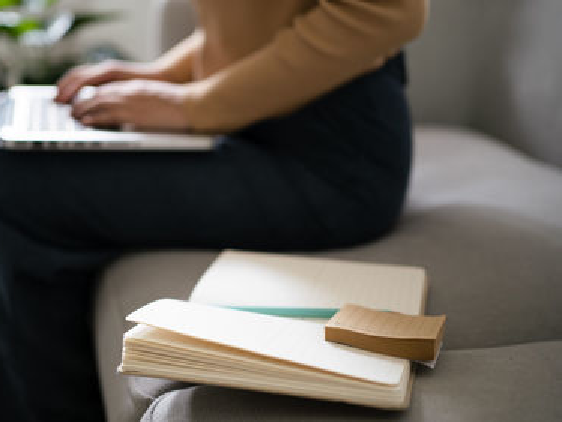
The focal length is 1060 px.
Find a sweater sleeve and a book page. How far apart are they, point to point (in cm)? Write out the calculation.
Sweater sleeve: pixel (181, 59), depth: about 128.7 cm
Book page: pixel (271, 338), depth: about 77.4 cm
Offset across the image: about 28.6 cm
Depth offset = 128.7 - 77.4 = 51.3 cm
Distance = sqrt(offset across the image^2 + depth offset^2) = sqrt(28.6^2 + 51.3^2) = 58.7 cm
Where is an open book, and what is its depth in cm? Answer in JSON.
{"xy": [275, 338], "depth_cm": 77.4}
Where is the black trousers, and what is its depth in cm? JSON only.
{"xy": [128, 209], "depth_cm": 103.8}
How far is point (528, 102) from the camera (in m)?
1.430
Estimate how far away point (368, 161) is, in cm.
107.7
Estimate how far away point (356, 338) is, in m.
0.773
